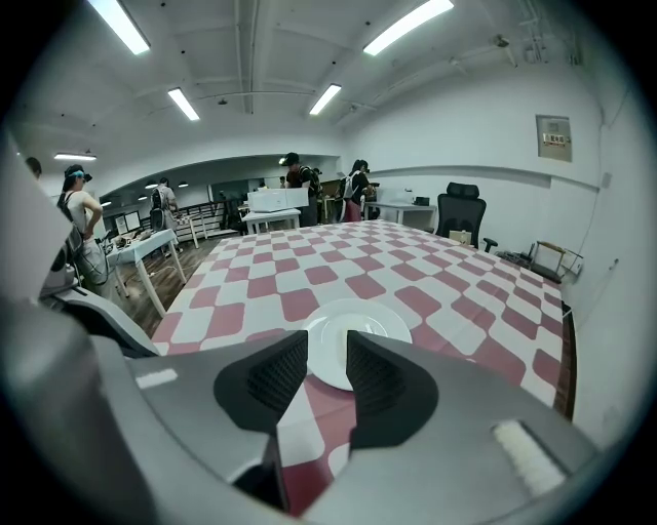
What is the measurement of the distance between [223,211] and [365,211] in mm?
4412

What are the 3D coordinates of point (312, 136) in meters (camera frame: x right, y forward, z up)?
(-0.528, 3.867, 3.568)

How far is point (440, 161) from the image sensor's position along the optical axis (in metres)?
2.047

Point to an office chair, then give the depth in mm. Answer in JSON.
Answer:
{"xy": [460, 210], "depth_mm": 1313}

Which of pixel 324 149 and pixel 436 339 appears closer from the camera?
pixel 436 339

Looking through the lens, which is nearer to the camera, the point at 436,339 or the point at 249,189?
the point at 436,339

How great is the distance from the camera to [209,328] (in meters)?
0.212

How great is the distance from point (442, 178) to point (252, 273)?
313.2cm

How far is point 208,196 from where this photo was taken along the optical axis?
165.19 inches

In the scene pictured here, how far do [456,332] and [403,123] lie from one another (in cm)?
379.2

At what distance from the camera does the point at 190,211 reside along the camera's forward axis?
12.362 ft

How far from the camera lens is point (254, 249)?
56.1 cm

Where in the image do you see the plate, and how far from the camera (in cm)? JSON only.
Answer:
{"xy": [378, 320], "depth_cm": 22.8}

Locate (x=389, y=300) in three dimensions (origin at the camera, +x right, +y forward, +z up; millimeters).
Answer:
(112, 277, -82)

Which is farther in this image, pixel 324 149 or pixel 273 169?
pixel 273 169

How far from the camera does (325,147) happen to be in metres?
4.119

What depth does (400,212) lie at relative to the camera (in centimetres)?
219.6

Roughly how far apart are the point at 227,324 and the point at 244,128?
5096 millimetres

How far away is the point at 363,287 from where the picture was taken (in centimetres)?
32.2
